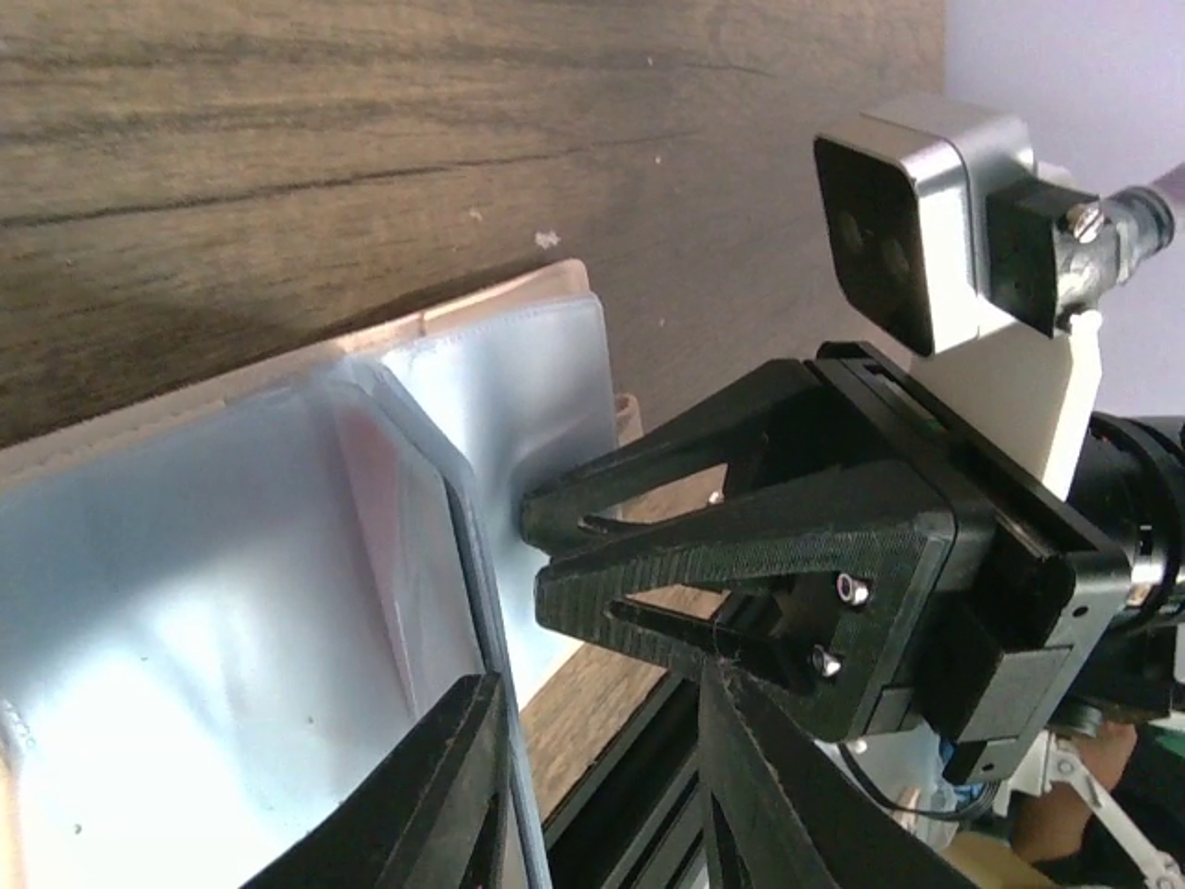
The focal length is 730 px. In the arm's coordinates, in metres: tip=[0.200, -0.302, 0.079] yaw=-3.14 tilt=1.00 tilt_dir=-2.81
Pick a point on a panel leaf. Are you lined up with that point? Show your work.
Panel leaf: pixel (276, 612)
Where the gripper would land if lowered vertically: (307, 613)
Gap right in the image ~ -0.006 m
Gap up in the image ~ 0.002 m
Image right, in the arm's axes = (cos(yaw), sin(yaw)) = (cos(-3.14), sin(-3.14)) = (-1.000, -0.002)
Image up, in the arm's axes = (-sin(yaw), cos(yaw)) = (0.002, -1.000)
Move = gap right * image right + gap up * image up = -0.006 * (-1.000, -0.002) + 0.002 * (0.002, -1.000) = (0.006, -0.002) m
New position = tip + move = (0.200, -0.302) + (0.006, -0.002) = (0.206, -0.304) m
Length of the move = sqrt(0.006**2 + (-0.002)**2) = 0.006 m
Lined up (within 0.02 m)? 0.006 < 0.02, so yes
